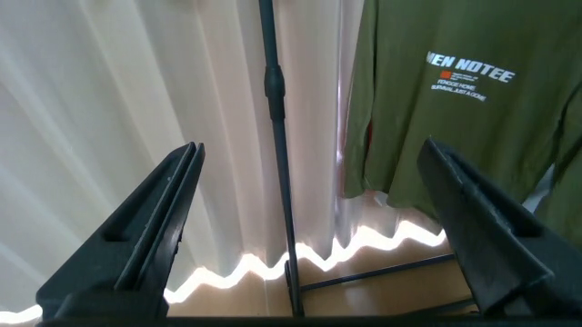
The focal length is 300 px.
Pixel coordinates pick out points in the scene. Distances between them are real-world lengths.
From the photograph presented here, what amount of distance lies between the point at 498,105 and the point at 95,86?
2.762 feet

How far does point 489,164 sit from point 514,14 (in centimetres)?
31.1

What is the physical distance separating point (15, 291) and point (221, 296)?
28.35 inches

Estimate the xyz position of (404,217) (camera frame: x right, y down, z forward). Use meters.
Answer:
(0.456, 0.205, 1.145)

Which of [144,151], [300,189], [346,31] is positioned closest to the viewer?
[346,31]

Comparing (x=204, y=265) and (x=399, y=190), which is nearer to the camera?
(x=399, y=190)

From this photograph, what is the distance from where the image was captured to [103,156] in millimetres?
735

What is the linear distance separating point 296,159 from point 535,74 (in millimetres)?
569

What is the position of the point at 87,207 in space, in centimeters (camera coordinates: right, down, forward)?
(-56.4, 12.1, 83.5)

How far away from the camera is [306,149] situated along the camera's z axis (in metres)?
0.85

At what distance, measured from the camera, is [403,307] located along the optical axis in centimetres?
100.2

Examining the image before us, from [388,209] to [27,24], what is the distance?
105.7cm

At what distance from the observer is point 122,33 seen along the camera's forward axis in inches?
22.12

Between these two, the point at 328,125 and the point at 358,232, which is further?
the point at 358,232

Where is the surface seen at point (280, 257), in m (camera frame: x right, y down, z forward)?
(-0.025, 0.362, 1.153)

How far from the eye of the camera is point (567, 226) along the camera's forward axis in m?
0.64

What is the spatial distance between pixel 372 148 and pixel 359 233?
49.1 centimetres

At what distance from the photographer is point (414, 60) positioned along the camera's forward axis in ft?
2.07

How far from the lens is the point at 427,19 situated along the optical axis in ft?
1.88

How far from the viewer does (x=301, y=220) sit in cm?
107.2

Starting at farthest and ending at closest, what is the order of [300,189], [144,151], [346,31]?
[300,189] → [144,151] → [346,31]

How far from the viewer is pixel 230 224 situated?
1.00 meters

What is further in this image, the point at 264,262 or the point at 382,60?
the point at 264,262
